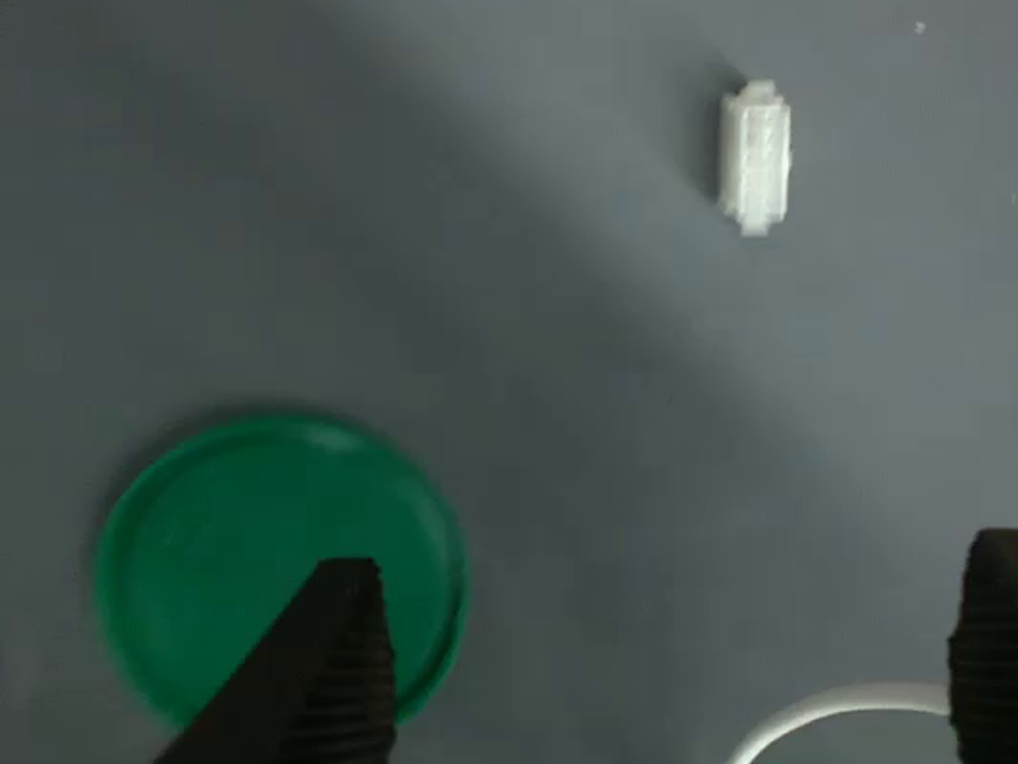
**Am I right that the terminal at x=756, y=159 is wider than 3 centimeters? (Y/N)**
N

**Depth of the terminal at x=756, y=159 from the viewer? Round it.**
24 centimeters

